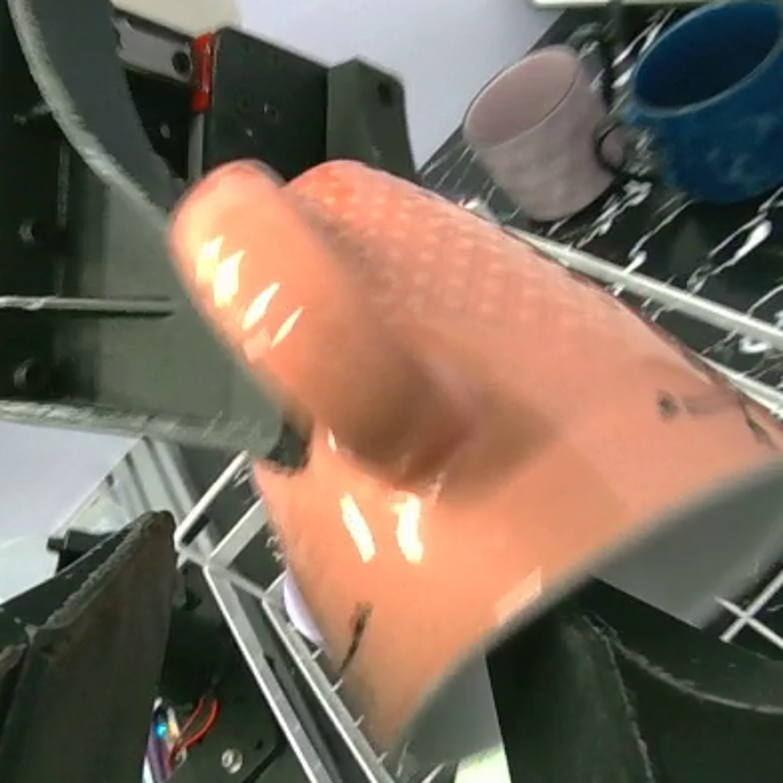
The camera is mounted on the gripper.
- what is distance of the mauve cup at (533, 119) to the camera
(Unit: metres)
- Approx. 0.560 m.
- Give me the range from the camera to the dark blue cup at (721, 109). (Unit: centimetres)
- Approx. 42.2 cm.
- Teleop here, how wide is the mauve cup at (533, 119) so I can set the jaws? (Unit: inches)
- Approx. 3.4 in.
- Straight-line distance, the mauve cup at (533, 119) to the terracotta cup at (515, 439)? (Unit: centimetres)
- Approx. 52.6 cm.
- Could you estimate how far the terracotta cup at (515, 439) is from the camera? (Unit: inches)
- Approx. 3.9 in.
